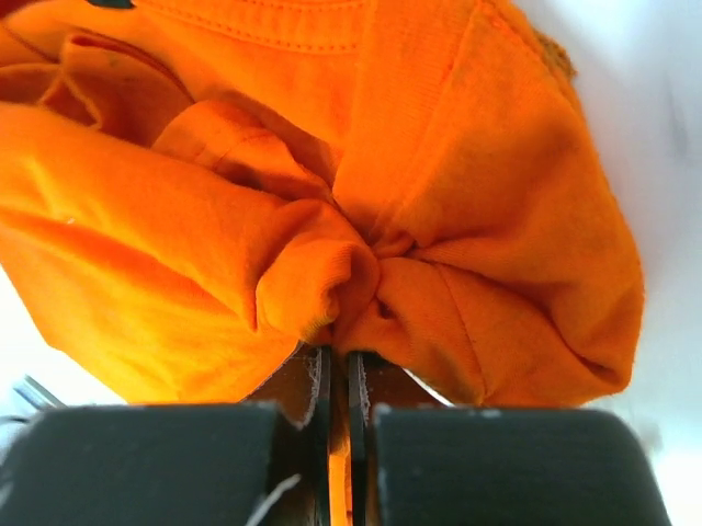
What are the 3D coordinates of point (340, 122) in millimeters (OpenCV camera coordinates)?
(-2, -37, 112)

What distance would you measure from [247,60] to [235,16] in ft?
0.035

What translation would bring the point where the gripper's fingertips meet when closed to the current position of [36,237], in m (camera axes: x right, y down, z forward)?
(-0.108, -0.030, 0.000)

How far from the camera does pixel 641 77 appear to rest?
81mm

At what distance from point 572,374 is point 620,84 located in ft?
0.231

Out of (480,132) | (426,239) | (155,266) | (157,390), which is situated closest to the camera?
(480,132)

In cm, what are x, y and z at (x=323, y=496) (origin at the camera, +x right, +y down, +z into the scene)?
(-0.4, 3.5, 6.4)

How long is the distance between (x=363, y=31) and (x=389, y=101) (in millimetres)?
17

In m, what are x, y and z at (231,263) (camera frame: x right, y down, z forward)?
(-0.032, 0.000, 0.119)

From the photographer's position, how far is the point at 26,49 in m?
0.142

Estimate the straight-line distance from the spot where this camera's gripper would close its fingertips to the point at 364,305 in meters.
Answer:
0.039

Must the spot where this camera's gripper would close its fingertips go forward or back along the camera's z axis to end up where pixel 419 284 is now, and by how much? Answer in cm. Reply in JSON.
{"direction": "back", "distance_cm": 3.7}

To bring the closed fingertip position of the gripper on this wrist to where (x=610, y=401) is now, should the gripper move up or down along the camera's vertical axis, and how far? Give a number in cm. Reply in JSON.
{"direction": "down", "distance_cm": 1.9}

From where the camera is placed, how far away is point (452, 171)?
10.1cm

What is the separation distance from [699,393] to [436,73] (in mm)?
103

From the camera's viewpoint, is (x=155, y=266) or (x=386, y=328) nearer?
(x=386, y=328)

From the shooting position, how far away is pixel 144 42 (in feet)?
0.423

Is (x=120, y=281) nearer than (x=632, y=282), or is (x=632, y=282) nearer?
(x=632, y=282)

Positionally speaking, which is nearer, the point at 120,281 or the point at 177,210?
the point at 177,210

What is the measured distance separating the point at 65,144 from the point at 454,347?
130 mm

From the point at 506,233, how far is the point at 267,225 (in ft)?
0.207

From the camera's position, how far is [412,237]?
0.117m

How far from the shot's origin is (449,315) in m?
0.108

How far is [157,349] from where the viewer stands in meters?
0.163

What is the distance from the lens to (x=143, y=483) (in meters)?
0.031

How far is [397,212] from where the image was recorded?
11.3 cm

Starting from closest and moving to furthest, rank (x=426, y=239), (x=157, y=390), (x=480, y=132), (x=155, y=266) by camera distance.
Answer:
(x=480, y=132), (x=426, y=239), (x=155, y=266), (x=157, y=390)
